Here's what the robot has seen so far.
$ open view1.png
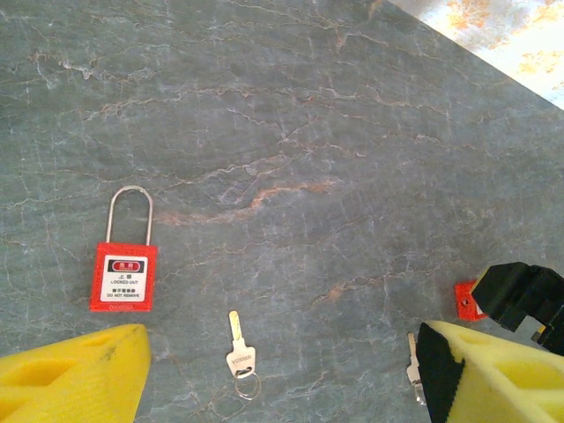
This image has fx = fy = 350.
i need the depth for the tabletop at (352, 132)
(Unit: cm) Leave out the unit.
35.8
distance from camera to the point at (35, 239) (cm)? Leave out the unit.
23.1
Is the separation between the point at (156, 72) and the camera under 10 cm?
Nope.
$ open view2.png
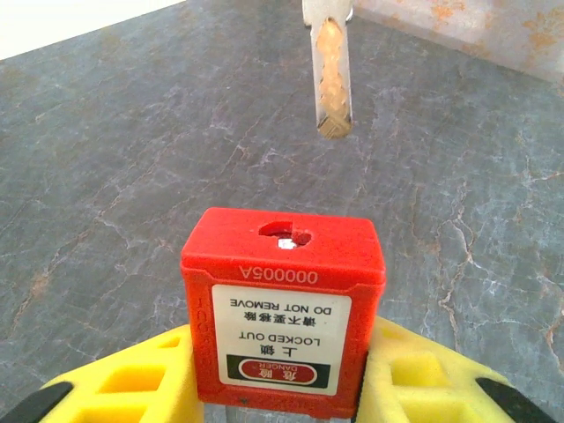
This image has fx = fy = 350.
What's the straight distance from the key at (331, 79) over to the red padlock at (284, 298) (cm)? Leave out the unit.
4.4
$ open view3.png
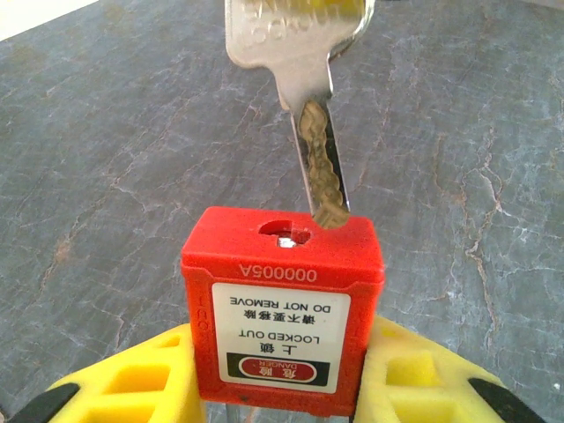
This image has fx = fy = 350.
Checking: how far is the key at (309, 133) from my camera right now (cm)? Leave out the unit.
6.2
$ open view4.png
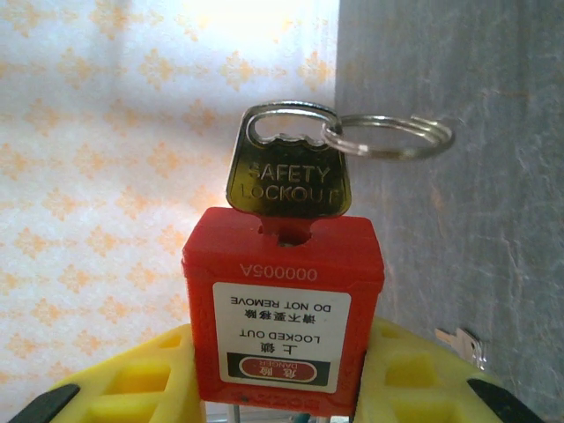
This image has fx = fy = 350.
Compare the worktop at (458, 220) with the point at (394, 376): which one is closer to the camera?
point at (394, 376)
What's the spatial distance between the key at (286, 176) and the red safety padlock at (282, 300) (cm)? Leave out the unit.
2.4
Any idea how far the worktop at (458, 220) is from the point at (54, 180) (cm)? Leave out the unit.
60.6
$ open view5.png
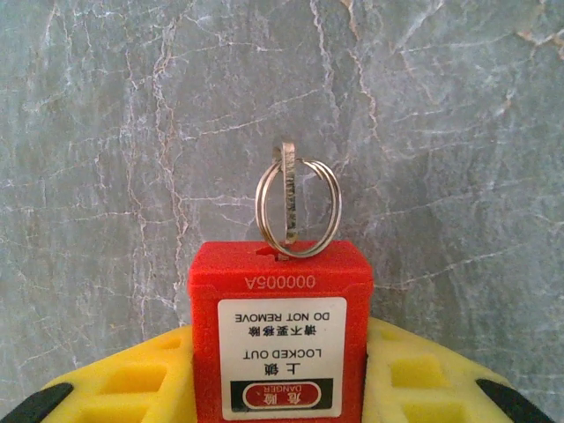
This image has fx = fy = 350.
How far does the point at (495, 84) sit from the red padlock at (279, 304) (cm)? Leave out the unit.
7.5
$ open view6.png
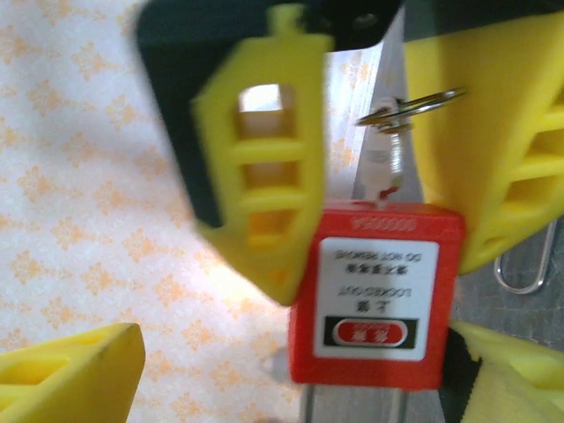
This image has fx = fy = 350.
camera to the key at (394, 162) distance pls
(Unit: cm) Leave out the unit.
8.6
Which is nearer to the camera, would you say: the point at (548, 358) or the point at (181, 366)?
point at (548, 358)
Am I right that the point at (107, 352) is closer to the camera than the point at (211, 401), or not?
Yep.
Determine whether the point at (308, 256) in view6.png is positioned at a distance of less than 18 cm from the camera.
Yep.
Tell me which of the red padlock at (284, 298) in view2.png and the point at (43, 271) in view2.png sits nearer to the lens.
red padlock at (284, 298) in view2.png
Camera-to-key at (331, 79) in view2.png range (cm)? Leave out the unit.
6.9
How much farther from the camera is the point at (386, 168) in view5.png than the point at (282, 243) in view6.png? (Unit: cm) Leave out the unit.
2.5
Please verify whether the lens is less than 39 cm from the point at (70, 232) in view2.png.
Yep.
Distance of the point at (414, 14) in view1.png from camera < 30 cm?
Nope.
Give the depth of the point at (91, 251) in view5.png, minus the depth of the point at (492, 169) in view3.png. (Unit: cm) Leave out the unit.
-12.4
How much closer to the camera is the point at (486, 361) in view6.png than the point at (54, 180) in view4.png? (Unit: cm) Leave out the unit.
50.8
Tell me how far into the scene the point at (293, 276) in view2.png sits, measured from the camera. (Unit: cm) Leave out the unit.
6.4
